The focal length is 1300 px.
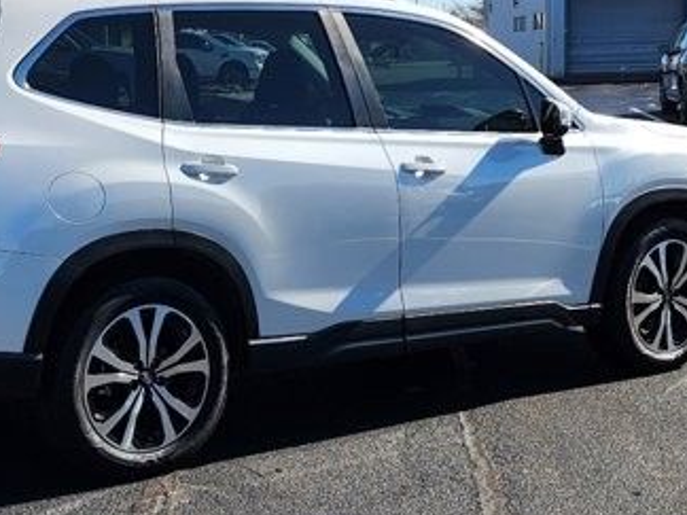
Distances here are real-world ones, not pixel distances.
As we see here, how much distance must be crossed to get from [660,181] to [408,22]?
144cm

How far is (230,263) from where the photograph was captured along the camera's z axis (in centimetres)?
478

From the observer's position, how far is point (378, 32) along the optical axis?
5.37 metres

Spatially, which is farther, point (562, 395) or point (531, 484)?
point (562, 395)

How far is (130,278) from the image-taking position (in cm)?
466

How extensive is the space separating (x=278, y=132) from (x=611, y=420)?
187cm

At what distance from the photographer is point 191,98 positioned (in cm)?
483

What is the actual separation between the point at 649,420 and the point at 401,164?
1.51 metres

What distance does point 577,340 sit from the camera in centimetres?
705

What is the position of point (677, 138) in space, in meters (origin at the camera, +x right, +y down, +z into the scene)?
(1.56, -0.56, 6.24)

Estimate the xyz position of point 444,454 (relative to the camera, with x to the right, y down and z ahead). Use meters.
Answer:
(0.38, 0.75, 5.12)

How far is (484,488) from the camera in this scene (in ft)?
15.6

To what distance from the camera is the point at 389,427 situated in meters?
5.49

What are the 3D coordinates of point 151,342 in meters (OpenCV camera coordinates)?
(-0.70, 0.31, 4.74)

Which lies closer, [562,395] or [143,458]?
[143,458]

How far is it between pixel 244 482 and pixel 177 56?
1593 millimetres

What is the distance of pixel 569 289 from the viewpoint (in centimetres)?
582

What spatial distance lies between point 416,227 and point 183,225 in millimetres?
1076

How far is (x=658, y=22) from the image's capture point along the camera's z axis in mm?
42356

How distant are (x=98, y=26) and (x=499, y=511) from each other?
2.21 meters
